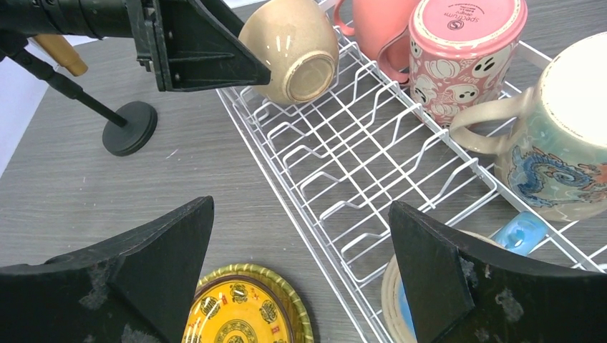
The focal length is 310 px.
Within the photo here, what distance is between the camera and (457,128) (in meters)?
0.283

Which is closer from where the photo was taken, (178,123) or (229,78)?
(229,78)

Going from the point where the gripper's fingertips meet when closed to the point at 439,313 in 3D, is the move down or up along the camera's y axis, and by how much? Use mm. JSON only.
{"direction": "down", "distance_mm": 27}

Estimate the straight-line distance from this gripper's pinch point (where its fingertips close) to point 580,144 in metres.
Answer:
0.154

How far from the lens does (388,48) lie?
1.129 ft

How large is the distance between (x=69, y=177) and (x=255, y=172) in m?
0.384

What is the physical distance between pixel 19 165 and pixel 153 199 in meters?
0.381

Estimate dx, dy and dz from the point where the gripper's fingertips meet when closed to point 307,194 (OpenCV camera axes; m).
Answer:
(0.006, 0.012, 0.253)

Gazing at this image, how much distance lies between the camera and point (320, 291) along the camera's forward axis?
348mm

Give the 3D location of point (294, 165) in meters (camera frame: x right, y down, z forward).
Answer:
(-0.015, -0.010, 0.426)

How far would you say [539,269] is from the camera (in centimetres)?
6.8

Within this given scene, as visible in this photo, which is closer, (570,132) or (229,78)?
(570,132)

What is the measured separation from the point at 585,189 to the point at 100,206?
0.606 meters

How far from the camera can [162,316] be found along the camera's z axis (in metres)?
0.099

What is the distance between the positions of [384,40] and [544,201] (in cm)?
22.1

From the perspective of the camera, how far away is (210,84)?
9.59 inches

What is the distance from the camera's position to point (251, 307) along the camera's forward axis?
331mm

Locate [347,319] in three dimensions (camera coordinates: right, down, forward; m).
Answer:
(0.045, 0.156, 0.328)

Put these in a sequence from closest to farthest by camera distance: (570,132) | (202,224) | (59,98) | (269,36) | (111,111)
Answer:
(202,224), (570,132), (269,36), (111,111), (59,98)

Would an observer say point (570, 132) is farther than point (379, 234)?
No

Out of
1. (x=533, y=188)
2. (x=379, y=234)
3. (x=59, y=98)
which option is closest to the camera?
(x=533, y=188)

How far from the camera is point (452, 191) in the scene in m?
0.333

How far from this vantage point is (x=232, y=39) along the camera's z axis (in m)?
0.231

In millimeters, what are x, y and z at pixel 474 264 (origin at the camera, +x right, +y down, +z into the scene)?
(42, 23, 76)

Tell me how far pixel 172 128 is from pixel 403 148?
0.384m

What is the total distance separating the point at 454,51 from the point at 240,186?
31.0 centimetres

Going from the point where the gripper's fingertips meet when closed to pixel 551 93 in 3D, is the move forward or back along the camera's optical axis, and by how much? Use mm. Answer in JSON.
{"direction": "forward", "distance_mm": 24}
